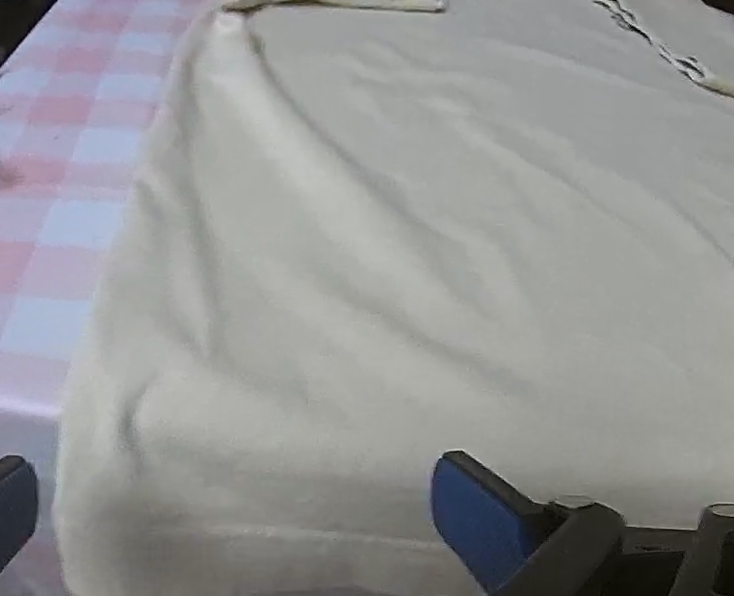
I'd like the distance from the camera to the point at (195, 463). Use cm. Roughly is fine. 18 cm
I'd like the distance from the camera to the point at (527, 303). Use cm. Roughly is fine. 25 cm
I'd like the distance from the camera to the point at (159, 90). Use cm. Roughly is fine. 31 cm
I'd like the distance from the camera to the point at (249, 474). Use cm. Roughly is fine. 18 cm
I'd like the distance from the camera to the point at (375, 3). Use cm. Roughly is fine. 43 cm
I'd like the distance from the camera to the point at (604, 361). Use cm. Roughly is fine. 23 cm
